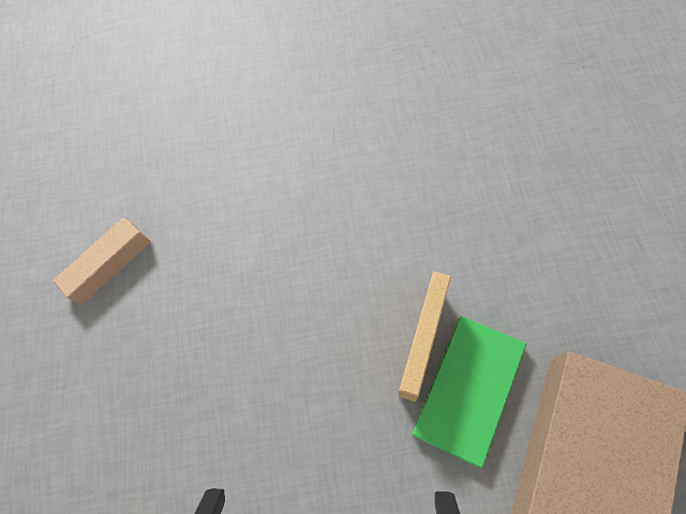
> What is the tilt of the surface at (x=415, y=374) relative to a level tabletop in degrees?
roughly 0 degrees
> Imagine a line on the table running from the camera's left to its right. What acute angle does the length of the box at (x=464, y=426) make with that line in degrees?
roughly 65 degrees
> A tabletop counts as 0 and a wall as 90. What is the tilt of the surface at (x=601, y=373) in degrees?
roughly 0 degrees
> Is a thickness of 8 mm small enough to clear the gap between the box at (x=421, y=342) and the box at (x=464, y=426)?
no
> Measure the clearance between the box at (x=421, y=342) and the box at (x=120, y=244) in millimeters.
roughly 215 mm
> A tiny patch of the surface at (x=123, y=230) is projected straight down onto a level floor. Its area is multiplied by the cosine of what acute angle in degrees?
roughly 0 degrees
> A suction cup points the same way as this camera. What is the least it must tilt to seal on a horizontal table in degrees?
roughly 21 degrees
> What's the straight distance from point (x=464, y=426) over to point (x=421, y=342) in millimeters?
roughly 63 mm
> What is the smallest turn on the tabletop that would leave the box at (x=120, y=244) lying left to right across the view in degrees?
roughly 47 degrees
